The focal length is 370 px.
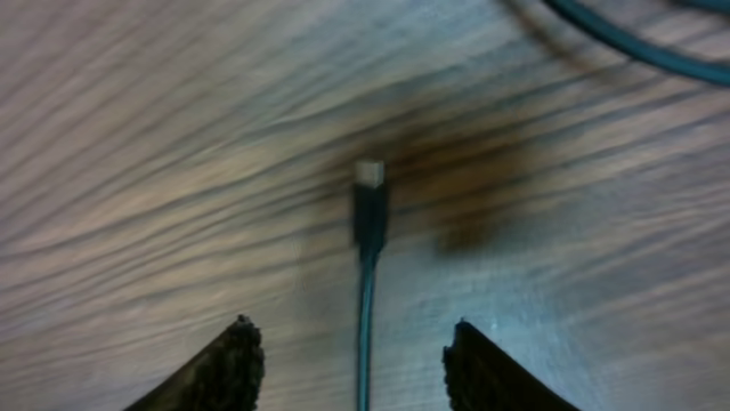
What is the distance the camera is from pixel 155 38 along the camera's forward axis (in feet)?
0.396

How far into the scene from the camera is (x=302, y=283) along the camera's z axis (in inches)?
5.32

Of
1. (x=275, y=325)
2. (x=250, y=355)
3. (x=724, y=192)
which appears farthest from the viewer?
(x=275, y=325)

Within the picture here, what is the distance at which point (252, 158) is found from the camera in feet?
0.413

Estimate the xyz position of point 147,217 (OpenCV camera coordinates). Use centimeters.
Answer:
(-8.1, 0.5, 13.9)

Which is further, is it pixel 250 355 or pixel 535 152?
pixel 535 152

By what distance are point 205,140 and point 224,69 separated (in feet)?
0.082

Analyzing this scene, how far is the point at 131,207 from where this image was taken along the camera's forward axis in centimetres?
13.9

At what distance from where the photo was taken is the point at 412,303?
0.426ft

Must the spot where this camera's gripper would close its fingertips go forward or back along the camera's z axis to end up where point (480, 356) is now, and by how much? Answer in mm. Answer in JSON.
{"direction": "back", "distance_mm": 21}

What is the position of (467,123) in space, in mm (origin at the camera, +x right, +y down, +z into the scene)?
(32, -24, 112)

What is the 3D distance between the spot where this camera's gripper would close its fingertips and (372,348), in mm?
47

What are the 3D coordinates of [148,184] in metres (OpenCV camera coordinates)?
(-0.078, -0.007, 0.135)

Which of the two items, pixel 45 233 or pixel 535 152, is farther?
pixel 45 233

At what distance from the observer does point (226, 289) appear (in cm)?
14.1

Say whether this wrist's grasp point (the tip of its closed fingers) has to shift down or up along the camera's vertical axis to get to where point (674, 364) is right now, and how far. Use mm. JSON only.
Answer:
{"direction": "down", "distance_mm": 18}

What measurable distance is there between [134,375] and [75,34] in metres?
0.137

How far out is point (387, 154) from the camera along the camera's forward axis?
11.8 cm

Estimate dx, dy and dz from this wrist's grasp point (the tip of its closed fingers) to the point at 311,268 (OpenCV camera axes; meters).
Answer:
(-0.018, -0.012, 0.038)

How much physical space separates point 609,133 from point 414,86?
0.190 ft

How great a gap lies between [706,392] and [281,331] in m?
0.147

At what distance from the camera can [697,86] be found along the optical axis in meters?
0.100

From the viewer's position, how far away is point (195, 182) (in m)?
0.132

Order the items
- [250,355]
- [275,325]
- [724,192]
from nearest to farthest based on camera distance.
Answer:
[250,355], [724,192], [275,325]

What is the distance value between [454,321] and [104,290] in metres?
0.140

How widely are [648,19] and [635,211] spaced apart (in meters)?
0.053

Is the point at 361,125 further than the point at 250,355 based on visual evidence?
Yes
